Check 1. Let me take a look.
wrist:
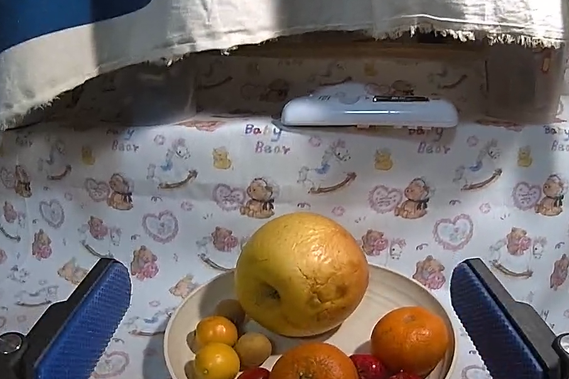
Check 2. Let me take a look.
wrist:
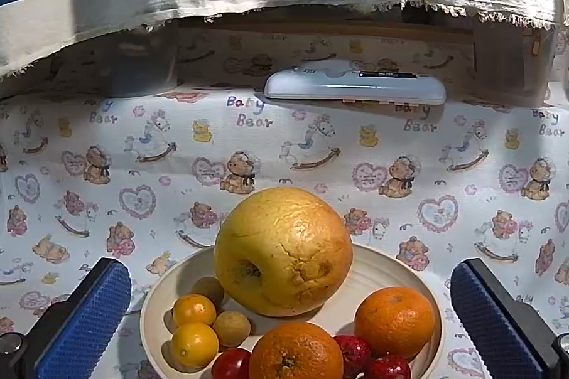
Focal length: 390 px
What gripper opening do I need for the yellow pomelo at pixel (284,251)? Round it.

About 9 cm.

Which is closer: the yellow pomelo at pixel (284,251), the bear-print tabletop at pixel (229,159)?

The yellow pomelo.

